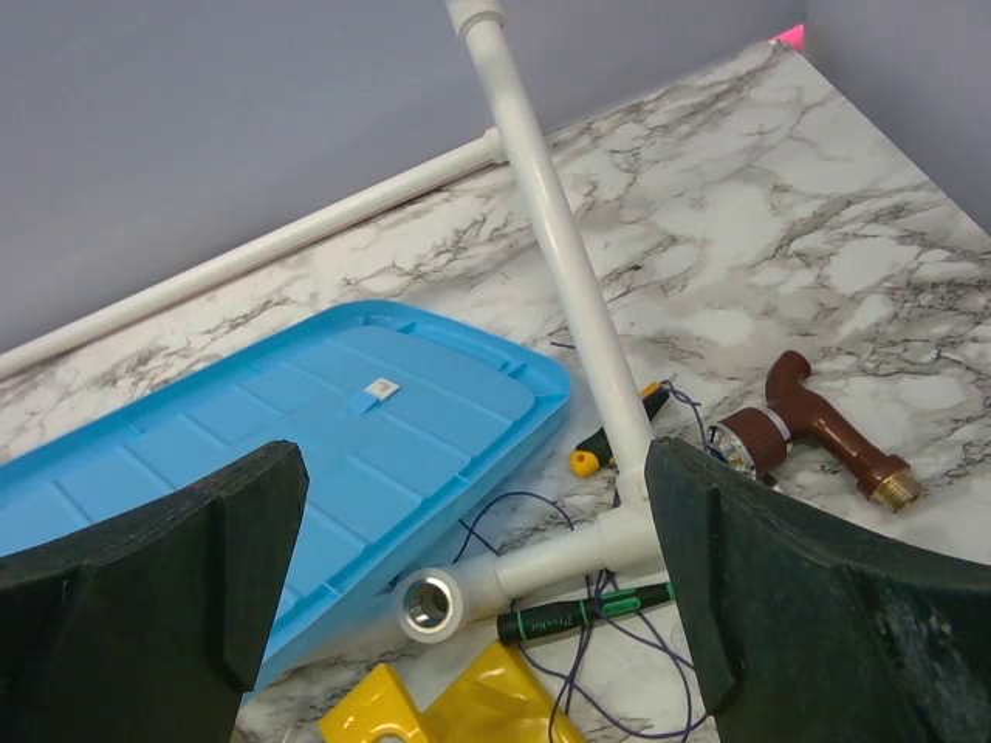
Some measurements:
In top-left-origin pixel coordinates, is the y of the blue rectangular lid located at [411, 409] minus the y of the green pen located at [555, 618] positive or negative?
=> Negative
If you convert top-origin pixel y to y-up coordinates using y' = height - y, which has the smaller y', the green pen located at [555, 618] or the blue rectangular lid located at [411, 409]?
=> The green pen
